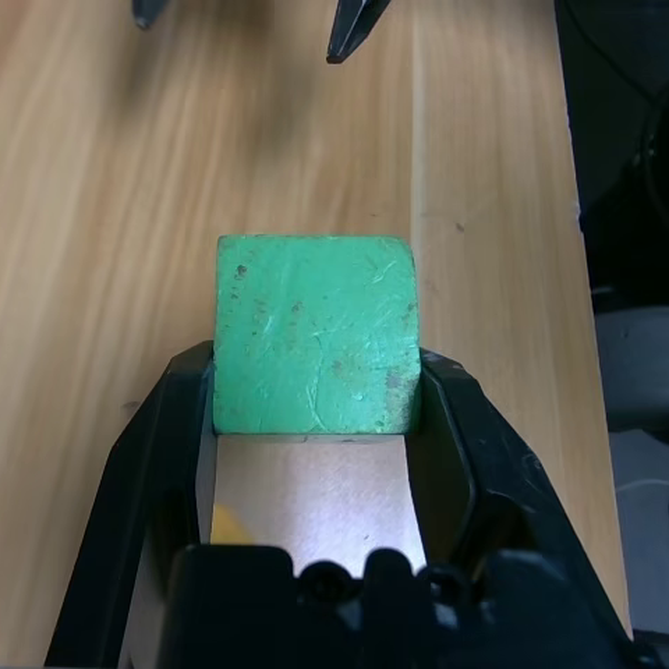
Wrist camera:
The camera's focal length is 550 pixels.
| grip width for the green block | 1.6 inches. |
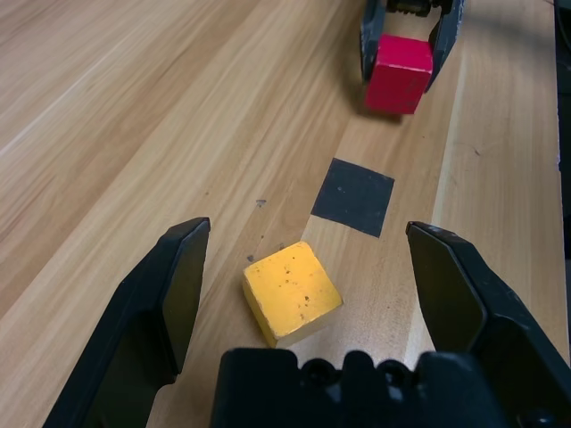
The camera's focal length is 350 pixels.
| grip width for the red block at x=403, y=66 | 1.6 inches. |
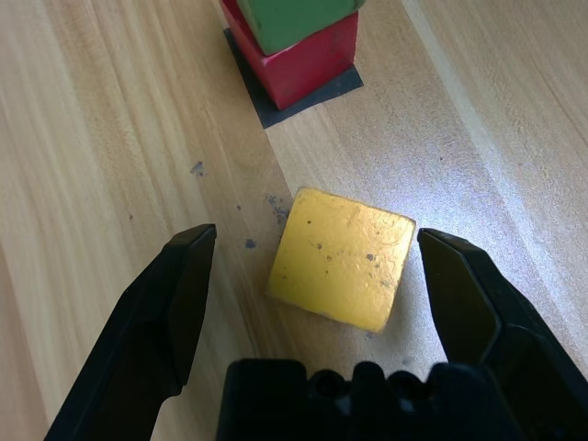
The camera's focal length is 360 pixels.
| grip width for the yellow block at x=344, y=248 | 1.5 inches. |
